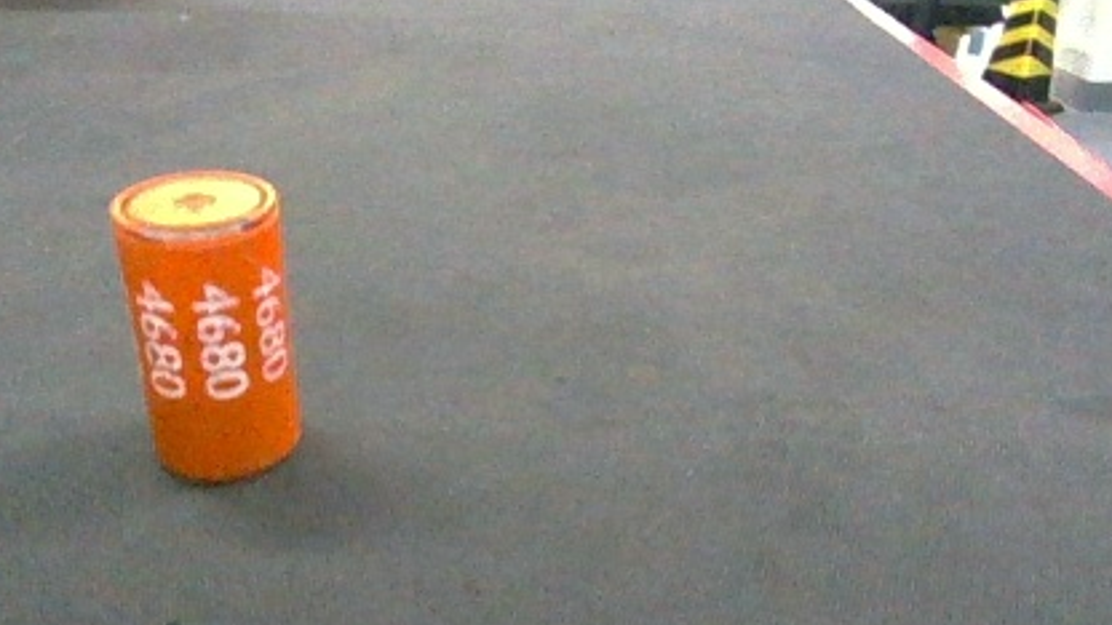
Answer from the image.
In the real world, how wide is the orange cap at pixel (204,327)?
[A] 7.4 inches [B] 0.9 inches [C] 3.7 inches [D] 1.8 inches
D

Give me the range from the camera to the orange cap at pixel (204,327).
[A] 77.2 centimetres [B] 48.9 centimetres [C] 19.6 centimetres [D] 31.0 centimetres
D

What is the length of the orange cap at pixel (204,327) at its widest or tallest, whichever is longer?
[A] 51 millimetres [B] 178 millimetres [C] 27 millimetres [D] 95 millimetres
D

